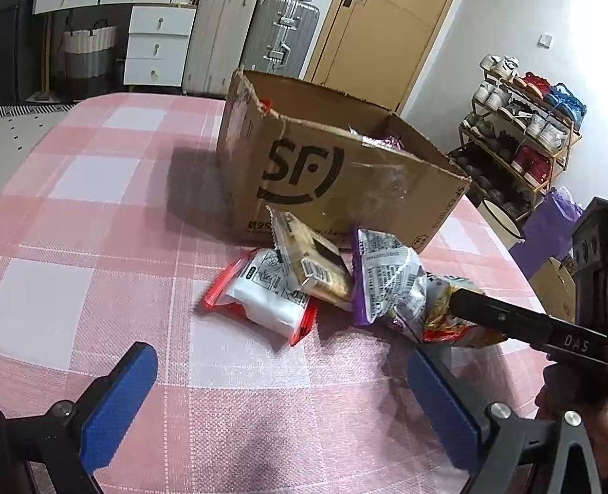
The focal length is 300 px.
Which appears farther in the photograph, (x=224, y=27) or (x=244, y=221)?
(x=224, y=27)

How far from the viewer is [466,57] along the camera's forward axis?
223.8 centimetres

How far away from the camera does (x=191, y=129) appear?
444 millimetres

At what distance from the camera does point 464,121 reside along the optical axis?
6.646 ft

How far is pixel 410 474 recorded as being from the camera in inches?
7.16

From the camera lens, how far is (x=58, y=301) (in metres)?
0.182

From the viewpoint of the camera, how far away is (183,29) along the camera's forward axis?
151.8 centimetres

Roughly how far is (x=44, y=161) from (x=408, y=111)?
358.5cm

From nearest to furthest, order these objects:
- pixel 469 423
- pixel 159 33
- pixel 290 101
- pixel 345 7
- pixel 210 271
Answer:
1. pixel 469 423
2. pixel 210 271
3. pixel 290 101
4. pixel 159 33
5. pixel 345 7

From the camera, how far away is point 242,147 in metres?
0.263

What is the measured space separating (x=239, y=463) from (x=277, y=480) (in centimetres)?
2.9

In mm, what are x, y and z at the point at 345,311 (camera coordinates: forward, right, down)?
(285, 41, 62)

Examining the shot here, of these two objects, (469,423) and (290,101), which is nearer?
(469,423)

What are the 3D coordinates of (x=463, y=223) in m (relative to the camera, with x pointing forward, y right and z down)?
(0.550, 0.326, -0.051)

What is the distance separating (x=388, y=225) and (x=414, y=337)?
0.125 meters

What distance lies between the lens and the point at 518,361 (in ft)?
1.061

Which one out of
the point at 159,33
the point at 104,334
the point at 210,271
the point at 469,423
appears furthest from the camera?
the point at 159,33

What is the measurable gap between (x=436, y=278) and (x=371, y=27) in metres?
3.038

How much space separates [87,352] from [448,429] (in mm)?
226

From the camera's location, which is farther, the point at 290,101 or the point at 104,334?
the point at 290,101

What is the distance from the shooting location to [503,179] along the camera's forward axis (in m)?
1.884

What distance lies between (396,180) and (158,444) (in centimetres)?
29.7

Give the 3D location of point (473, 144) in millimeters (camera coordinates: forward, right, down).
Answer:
(2169, 1461, -886)
